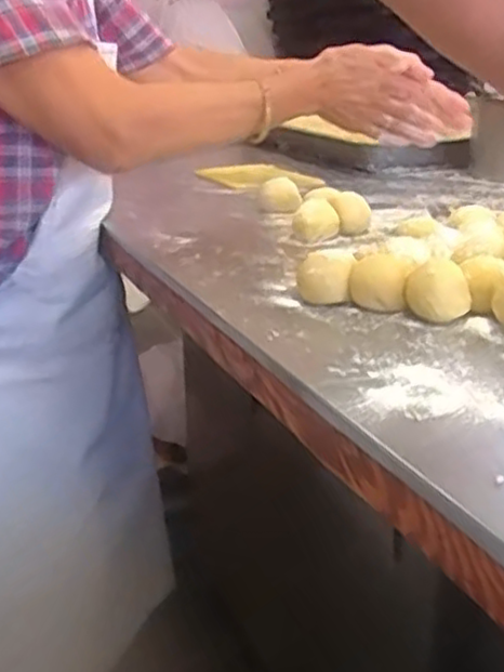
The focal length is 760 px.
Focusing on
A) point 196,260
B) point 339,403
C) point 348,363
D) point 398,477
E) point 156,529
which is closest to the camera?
point 398,477

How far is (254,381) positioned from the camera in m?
0.457

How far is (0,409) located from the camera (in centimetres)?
73.4

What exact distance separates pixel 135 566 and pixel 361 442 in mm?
708

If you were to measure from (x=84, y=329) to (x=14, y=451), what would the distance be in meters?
0.136

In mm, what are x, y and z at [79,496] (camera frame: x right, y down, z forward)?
(-184, 170, 836)

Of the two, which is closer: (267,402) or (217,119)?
(267,402)

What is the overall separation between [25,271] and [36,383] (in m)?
0.114

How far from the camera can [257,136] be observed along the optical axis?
747 mm

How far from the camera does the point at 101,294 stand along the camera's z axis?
2.619ft

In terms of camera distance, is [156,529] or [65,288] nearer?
[65,288]

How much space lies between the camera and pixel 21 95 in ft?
2.102

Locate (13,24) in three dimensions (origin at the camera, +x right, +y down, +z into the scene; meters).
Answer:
(-0.195, -0.255, 0.613)

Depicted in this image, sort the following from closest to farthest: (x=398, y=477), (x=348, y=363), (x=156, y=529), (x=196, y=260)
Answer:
(x=398, y=477), (x=348, y=363), (x=196, y=260), (x=156, y=529)

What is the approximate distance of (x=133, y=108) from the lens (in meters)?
0.666

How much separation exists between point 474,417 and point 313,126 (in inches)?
29.39

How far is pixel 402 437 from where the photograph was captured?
33.7cm

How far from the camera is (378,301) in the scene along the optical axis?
489 millimetres

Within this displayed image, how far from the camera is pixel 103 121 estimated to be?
65.4cm

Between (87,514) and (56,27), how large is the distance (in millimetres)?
507

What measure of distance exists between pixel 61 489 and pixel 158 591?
317 millimetres

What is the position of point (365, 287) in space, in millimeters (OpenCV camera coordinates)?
(74, -32, 492)
